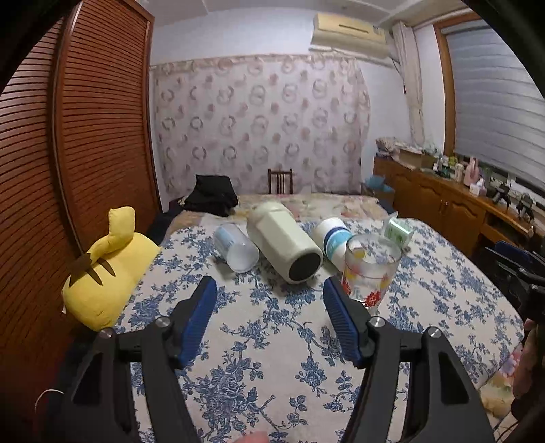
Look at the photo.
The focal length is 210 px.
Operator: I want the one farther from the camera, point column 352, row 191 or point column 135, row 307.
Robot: point column 352, row 191
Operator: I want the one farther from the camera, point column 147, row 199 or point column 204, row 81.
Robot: point column 204, row 81
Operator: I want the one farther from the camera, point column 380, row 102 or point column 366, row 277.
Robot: point column 380, row 102
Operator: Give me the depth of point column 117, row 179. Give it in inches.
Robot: 30.3
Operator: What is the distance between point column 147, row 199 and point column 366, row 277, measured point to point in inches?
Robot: 48.1
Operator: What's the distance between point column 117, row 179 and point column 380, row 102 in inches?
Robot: 96.5
